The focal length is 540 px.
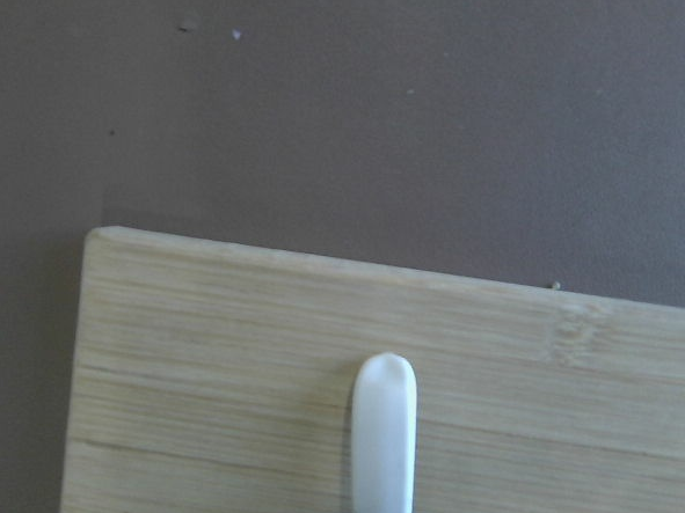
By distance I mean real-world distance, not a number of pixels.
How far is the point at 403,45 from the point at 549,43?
0.044m

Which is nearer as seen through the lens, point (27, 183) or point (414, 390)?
point (414, 390)

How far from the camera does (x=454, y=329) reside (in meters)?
0.154

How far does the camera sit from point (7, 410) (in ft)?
0.582

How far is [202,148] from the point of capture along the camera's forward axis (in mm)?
167

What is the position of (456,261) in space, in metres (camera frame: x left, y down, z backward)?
(-0.036, 0.001, -0.169)

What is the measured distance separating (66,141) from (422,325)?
0.408ft

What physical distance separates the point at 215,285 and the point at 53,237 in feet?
0.198

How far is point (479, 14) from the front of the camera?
161 millimetres

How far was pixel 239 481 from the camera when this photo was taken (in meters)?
0.160

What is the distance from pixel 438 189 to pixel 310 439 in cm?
8.5

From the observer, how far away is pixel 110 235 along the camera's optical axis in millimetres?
155

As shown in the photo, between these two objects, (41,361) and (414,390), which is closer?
(414,390)

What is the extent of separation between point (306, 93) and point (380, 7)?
34 millimetres

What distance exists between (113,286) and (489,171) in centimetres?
11.8

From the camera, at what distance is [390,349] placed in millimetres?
155

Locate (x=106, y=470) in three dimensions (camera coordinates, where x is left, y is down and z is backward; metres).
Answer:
(0.071, 0.065, -0.160)

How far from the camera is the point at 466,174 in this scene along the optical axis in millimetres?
166

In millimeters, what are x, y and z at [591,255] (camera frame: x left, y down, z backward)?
(-77, 0, -168)

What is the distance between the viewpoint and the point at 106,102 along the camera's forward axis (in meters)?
0.166
